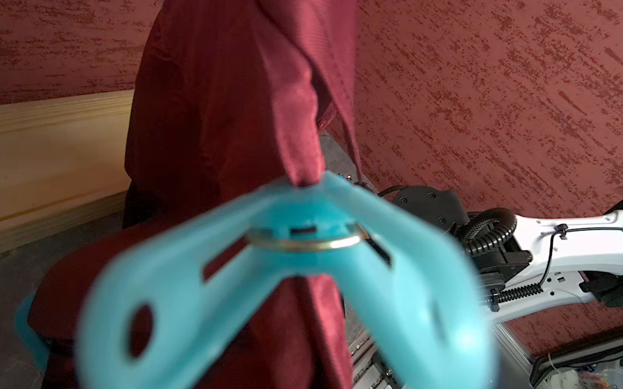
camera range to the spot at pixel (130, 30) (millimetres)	625
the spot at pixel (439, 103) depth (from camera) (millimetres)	807
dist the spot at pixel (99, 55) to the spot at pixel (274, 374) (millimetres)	754
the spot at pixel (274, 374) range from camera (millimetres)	75
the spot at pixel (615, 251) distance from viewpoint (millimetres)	351
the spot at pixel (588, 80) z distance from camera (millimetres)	613
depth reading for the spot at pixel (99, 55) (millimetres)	621
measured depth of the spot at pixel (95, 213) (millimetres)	530
